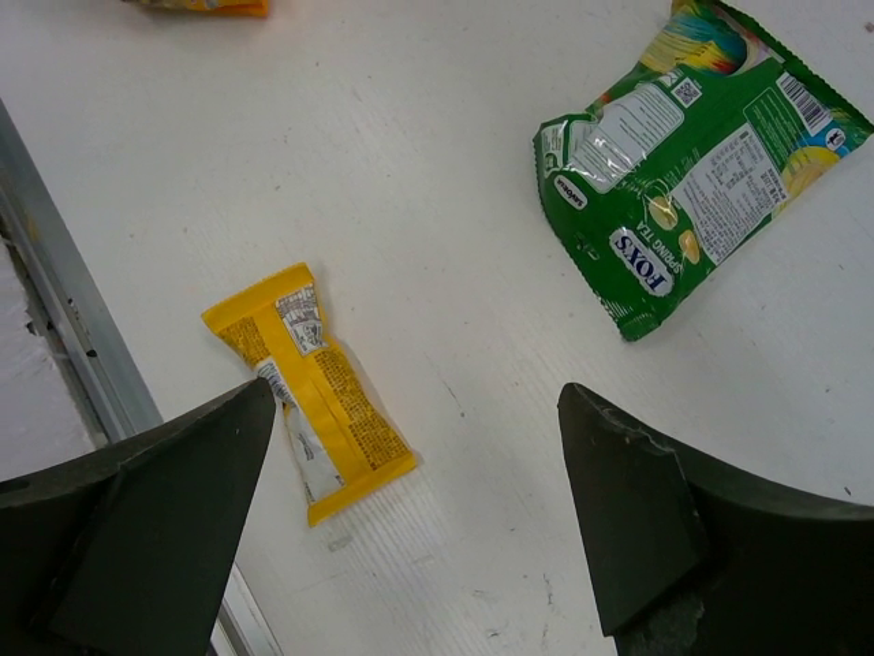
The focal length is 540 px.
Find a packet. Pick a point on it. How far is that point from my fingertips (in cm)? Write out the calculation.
Where the fingertips would meet: at (414, 395), depth ≈ 14.9 cm
Packet: at (699, 146), depth ≈ 27.8 cm
Forward = object depth - fingertip depth = 27.8 - 14.9 = 12.9 cm
Right of the fingertips ≈ 14.4 cm
Down from the fingertips ≈ -11.6 cm
Straight-line distance = √(forward² + right² + down²) = √(12.9² + 14.4² + (-11.6)²) = 22.5 cm
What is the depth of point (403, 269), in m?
0.320
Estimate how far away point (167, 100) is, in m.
0.362
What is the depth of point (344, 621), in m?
0.288
